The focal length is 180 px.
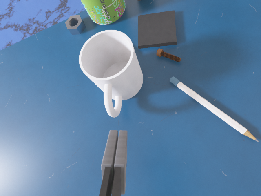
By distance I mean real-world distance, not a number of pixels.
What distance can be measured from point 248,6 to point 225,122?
0.200 m

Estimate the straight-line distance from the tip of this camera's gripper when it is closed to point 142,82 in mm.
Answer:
163

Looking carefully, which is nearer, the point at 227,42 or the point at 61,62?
the point at 227,42

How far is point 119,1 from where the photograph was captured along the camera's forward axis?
311 mm

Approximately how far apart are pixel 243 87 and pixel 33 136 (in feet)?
1.116

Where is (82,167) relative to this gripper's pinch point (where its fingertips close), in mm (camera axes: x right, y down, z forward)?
(-62, 70, 127)

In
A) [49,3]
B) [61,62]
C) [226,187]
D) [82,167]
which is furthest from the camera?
[49,3]

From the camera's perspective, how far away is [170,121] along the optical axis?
0.848 ft

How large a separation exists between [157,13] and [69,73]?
193 mm

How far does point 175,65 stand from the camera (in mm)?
284

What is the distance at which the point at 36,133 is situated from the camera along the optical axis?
30.0 centimetres

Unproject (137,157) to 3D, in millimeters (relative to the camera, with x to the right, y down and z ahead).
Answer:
(10, 85, 253)

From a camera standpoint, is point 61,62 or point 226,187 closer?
point 226,187

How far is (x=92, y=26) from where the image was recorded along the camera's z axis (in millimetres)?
349

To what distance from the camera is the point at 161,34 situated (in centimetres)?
29.9

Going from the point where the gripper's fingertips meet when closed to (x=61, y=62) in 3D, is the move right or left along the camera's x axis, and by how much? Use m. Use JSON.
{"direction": "left", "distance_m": 0.122}

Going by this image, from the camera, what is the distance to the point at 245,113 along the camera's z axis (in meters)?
0.241

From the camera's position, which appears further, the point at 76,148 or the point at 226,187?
the point at 76,148

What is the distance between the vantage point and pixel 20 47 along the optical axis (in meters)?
0.372

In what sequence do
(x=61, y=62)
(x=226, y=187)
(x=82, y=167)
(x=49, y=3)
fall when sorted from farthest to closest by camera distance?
(x=49, y=3) > (x=61, y=62) > (x=82, y=167) > (x=226, y=187)

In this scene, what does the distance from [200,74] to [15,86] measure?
1.118ft

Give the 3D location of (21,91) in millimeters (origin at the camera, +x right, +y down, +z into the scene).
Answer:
(-207, -12, 335)

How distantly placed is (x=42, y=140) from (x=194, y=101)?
0.252 metres

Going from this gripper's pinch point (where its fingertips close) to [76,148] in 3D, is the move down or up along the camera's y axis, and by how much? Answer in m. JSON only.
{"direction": "down", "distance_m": 0.044}

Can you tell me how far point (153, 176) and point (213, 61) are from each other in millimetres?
193

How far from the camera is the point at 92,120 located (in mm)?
286

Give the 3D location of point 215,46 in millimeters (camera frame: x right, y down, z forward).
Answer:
(136, -81, 280)
